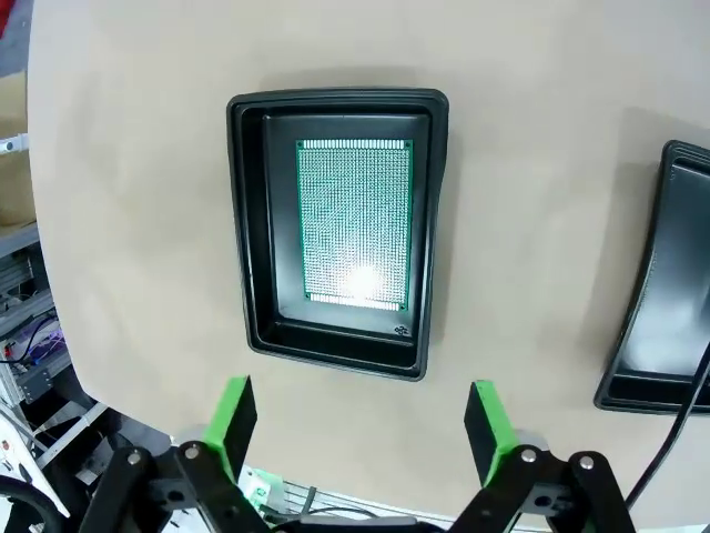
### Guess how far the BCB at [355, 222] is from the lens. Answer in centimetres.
Approx. 27.1cm

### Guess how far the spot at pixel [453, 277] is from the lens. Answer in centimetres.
Approx. 26.8cm

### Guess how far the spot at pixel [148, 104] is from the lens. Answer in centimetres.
Approx. 28.0cm

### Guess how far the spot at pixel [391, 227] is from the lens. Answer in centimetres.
Approx. 26.5cm

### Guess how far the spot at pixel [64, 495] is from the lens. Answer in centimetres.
Approx. 135.4cm

